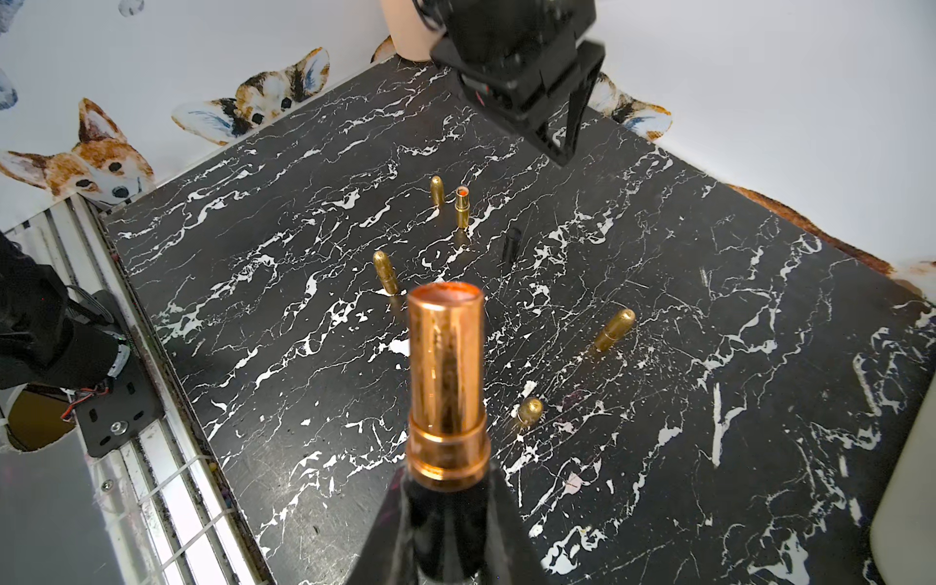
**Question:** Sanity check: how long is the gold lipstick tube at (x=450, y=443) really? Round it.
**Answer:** I'd say 4 cm.

